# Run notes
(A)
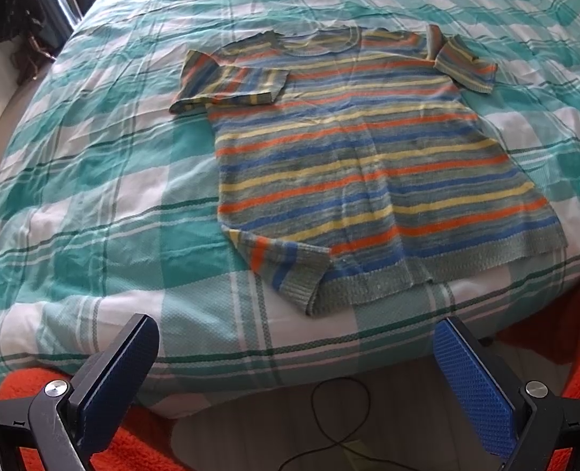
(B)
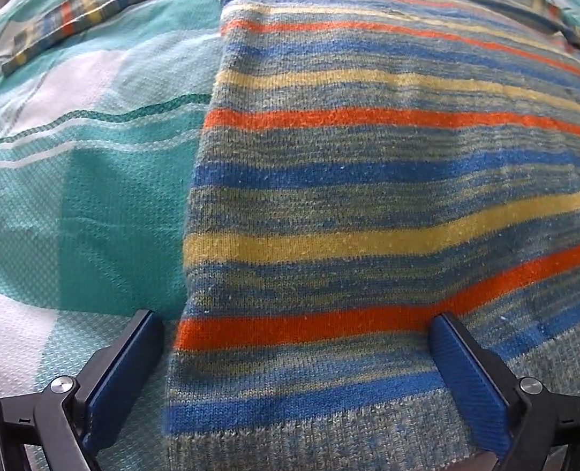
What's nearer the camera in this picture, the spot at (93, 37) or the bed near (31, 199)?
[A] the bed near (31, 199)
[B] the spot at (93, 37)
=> A
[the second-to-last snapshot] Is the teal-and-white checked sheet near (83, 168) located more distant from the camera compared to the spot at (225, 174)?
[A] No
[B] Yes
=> B
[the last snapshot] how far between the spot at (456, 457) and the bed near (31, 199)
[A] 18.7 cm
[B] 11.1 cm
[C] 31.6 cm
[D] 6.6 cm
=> A
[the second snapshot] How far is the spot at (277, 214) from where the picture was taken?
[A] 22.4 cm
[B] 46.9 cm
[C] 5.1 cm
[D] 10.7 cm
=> D
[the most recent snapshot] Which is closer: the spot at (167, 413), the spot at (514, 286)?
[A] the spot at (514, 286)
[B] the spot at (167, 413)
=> B
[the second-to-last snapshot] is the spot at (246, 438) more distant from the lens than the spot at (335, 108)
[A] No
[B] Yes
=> B
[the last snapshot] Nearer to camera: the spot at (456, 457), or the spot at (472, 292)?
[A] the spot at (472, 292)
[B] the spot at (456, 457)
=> B
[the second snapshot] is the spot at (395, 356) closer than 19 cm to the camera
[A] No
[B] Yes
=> B
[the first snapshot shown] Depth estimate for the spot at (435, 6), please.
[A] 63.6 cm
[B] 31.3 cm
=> A
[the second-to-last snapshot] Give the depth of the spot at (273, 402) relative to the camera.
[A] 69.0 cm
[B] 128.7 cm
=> A
